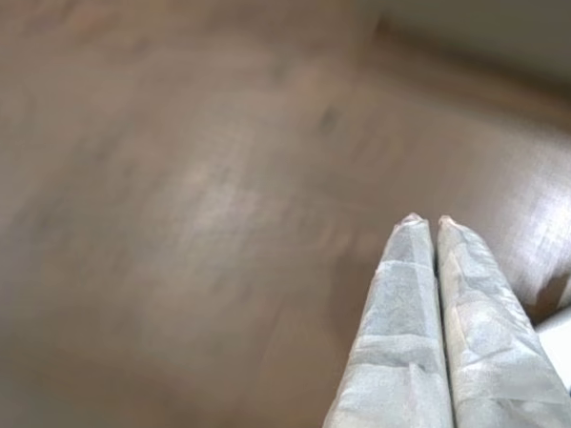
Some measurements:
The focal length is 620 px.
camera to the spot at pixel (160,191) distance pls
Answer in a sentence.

The camera sees the spot at pixel (160,191) at a depth of 102.0 cm.

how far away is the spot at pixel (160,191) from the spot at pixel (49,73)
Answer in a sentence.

A string stretched from the spot at pixel (49,73) to the spot at pixel (160,191) would measure 25.6 cm.

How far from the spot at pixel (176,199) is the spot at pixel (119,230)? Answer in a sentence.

The distance of the spot at pixel (119,230) from the spot at pixel (176,199) is about 10.5 cm.

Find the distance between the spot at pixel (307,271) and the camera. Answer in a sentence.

Judging by eye, the spot at pixel (307,271) is 96.5 cm from the camera.

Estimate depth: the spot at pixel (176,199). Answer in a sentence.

Looking through the camera, the spot at pixel (176,199) is about 101.4 cm away.

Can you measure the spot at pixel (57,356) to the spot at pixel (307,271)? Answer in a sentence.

From the spot at pixel (57,356) to the spot at pixel (307,271) it is 42.7 cm.

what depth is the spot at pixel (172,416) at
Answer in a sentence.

The z-distance from the camera to the spot at pixel (172,416) is 99.3 cm.

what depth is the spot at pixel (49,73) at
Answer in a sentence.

Along the camera's viewing axis, the spot at pixel (49,73) is 106.3 cm out.

